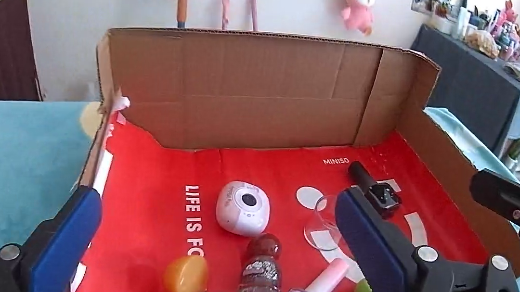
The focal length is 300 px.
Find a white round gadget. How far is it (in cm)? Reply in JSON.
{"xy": [243, 209], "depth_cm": 23.1}
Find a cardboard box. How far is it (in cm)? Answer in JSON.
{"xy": [267, 82], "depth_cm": 29.9}
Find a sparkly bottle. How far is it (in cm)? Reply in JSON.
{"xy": [262, 268], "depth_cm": 18.2}
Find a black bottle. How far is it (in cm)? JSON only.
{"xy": [370, 189], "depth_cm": 26.9}
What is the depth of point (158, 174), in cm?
28.6
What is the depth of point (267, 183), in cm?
29.3
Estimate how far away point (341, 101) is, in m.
0.318
